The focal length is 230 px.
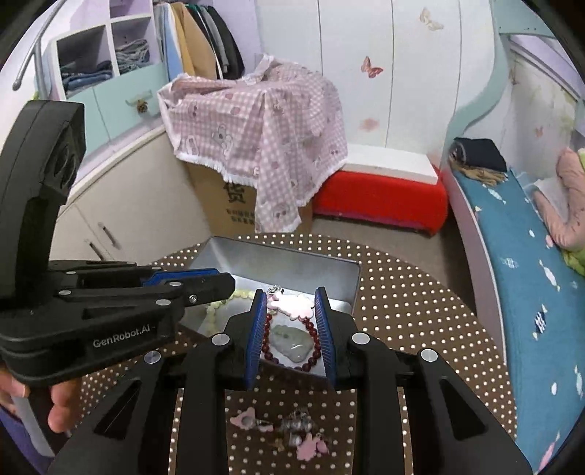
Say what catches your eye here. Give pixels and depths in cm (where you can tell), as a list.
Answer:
- pale jade pendant [292, 342]: 18.9 cm
- silvery trinket [298, 419]: 14.3 cm
- dark-red bead bracelet [312, 329]
- pink cloud-shaped charm [292, 303]: 22.0 cm

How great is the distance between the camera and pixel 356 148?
3.997 feet

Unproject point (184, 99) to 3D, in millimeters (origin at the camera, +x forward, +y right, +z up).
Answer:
(673, -400, 555)

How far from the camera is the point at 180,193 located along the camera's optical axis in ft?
2.902

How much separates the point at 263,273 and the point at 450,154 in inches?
53.66

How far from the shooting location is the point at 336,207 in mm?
1251

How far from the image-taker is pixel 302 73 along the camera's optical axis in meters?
0.848

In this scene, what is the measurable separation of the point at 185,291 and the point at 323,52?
4.545 ft

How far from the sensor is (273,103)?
590 mm

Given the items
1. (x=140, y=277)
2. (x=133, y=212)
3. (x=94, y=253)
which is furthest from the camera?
(x=133, y=212)

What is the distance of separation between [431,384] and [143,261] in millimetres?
930

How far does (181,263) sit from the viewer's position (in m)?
0.284

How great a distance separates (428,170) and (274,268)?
1176 millimetres

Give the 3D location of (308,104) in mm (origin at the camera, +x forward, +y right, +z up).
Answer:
(805, 84, 578)

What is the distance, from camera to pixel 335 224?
1339 mm

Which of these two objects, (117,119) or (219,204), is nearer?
(117,119)

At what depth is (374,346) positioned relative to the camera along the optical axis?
2.82 inches

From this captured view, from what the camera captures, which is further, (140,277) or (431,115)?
(431,115)
